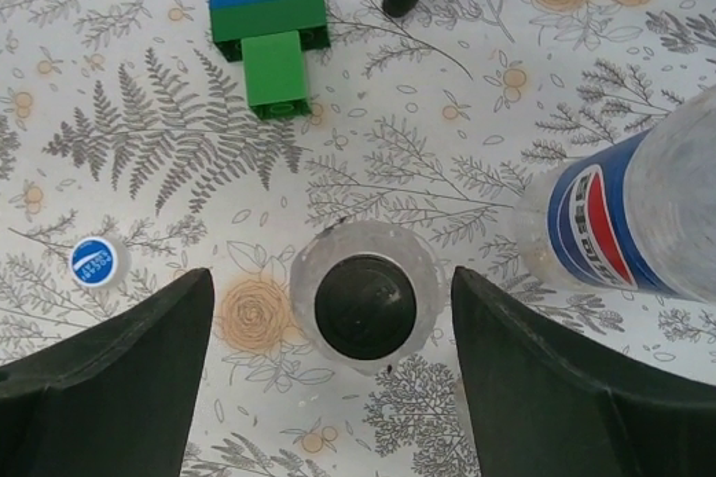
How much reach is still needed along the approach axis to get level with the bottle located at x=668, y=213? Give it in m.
0.013 m
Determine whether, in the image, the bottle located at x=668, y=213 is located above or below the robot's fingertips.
Above
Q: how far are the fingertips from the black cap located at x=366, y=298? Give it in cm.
1.1 cm
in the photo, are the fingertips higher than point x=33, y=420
Yes
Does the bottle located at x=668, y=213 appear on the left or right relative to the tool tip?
Right
